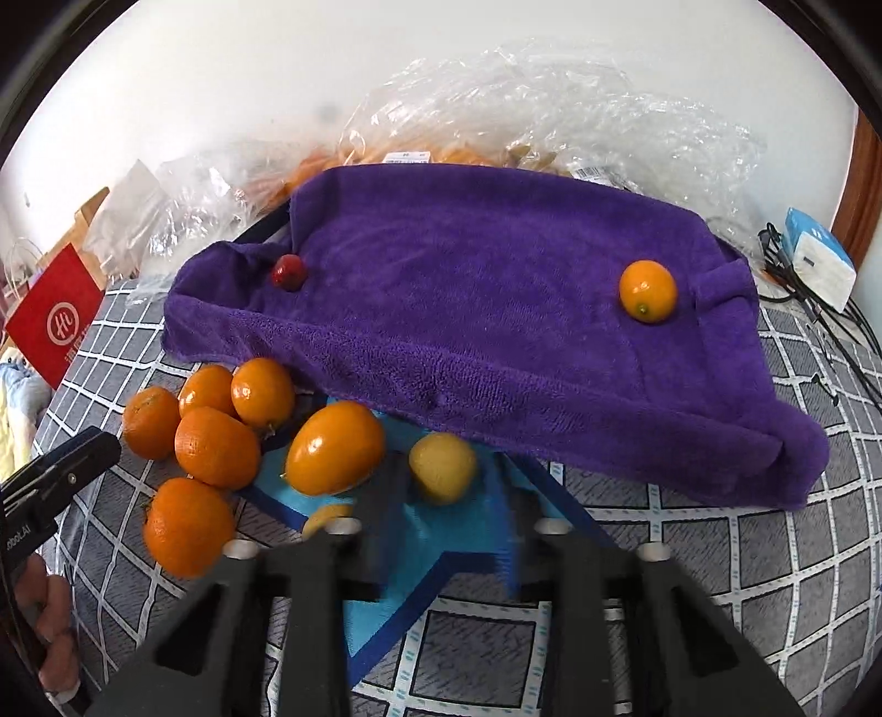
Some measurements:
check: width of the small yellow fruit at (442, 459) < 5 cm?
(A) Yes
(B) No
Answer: A
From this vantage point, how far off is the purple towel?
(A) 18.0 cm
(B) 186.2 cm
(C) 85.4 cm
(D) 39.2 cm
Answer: A
